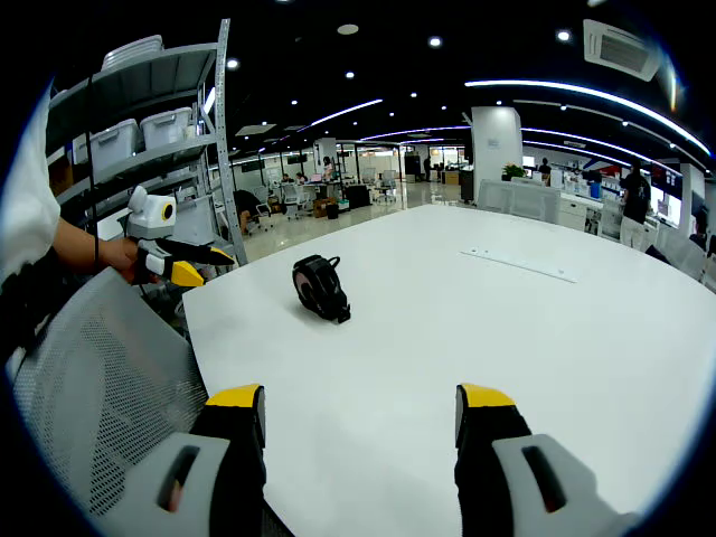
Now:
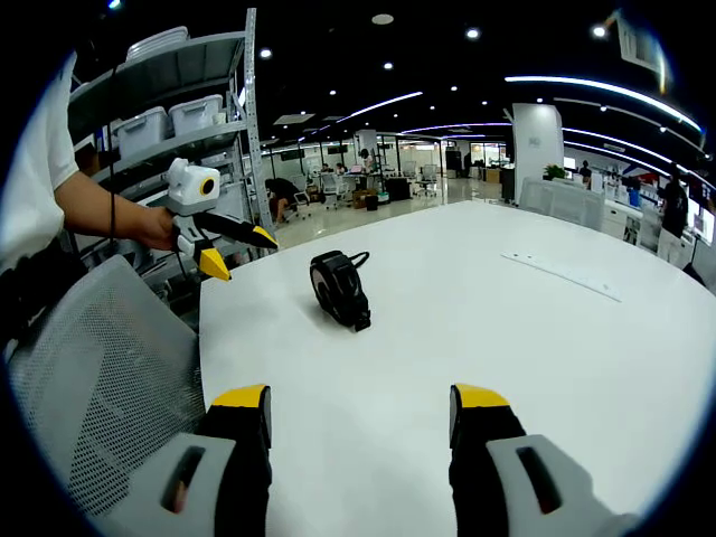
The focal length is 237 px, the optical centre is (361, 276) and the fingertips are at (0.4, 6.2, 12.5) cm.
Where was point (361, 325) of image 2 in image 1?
[343, 317]
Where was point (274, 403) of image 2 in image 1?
[267, 402]
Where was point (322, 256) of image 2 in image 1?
[304, 260]
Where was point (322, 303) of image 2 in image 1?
[305, 303]
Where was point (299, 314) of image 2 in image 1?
[283, 314]
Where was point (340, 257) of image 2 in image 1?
[320, 260]
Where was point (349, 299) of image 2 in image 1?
[331, 296]
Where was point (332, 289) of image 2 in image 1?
[316, 288]
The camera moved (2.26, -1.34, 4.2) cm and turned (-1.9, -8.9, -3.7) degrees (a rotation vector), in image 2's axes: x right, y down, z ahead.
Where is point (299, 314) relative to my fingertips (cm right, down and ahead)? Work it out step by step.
Same point in image 1: (283, 314)
Lens distortion: small
Without the rotation = (283, 314) rotated by (1.9, 8.9, 3.7) degrees = (320, 301)
Disparity in x = 320 - 299 = 21 px
Pixels from centre = 320 - 361 = -41 px
Depth = (focal length * move right - pixels from centre * move ahead) / disparity = (237 * 2.26 - (-41) * 4.2) / 21 = (535.62 - (-172.2)) / 21 = 707.82 / 21 = 33.7 cm
Right of the camera ~ -9.1 cm
Down from the camera ~ 5.7 cm
Offset = (right, down, depth) - fingertips = (-9.1, 5.7, 33.7) - (0.4, 6.2, 12.5) = (-9.5, -0.5, 21.2) cm
If I closed now, would that point be between the fingertips? no
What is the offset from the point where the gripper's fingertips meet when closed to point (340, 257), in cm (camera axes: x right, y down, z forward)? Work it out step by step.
Same point in image 1: (320, 260)
Lens distortion: small
Without the rotation = (320, 260) rotated by (1.9, 8.9, 3.7) degrees = (358, 251)
Disparity in x = 358 - 340 = 18 px
Pixels from centre = 358 - 361 = -3 px
Depth = (focal length * move right - pixels from centre * move ahead) / disparity = (237 * 2.26 - (-3) * 4.2) / 18 = (535.62 - (-12.6)) / 18 = 548.22 / 18 = 30.5 cm
Right of the camera = (x - centre x) * depth / focal length = (340 - 361) * 30.5 / 237 = -2.7 cm
Down from the camera = (y - centre y) * depth / focal length = (257 - 276) * 30.5 / 237 = -2.4 cm
Offset = (right, down, depth) - fingertips = (-2.7, -2.4, 30.5) - (0.4, 6.2, 12.5) = (-3.1, -8.6, 18.0) cm
If I closed now, would that point be between the fingertips? no
